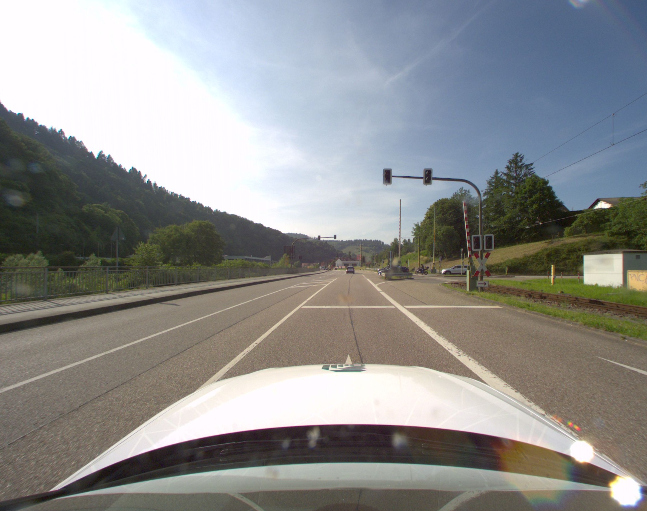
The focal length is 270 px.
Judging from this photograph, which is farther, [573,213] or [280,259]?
[573,213]

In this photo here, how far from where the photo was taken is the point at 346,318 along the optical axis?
753cm

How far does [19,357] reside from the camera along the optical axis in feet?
15.7

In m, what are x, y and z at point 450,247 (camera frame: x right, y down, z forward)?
(30.23, -1.97, 61.38)

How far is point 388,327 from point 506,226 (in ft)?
209

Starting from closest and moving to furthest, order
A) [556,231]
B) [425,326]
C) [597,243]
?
[425,326]
[597,243]
[556,231]

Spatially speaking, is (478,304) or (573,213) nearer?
(478,304)

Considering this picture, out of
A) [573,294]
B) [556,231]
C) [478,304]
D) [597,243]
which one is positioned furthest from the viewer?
[556,231]

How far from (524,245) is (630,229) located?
46.6 ft

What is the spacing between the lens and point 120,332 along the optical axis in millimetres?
6473

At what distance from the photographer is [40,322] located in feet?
24.1

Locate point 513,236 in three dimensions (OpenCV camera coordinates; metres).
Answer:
(43.09, -4.26, 57.52)

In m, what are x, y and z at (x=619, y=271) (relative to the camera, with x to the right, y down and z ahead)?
(18.30, 0.98, 15.23)

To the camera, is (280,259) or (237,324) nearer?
(237,324)

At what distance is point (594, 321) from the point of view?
5653 millimetres

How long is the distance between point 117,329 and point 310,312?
4981mm

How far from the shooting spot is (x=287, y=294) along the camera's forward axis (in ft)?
46.8

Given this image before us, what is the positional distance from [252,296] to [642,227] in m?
56.4

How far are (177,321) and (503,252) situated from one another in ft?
189

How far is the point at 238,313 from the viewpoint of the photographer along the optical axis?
28.7ft

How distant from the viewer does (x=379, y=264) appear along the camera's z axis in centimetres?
7840

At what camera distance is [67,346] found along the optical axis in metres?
5.37

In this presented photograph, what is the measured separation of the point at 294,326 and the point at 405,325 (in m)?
2.76
